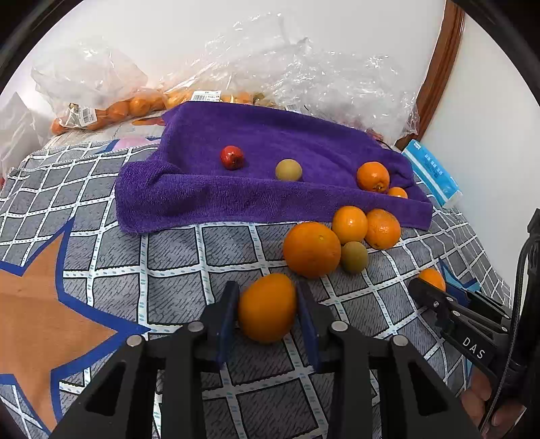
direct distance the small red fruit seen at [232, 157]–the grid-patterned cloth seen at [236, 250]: 0.10 m.
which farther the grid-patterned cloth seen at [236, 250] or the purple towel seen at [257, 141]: The purple towel.
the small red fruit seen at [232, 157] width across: 0.02 m.
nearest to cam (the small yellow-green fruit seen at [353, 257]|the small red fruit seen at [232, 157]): The small yellow-green fruit.
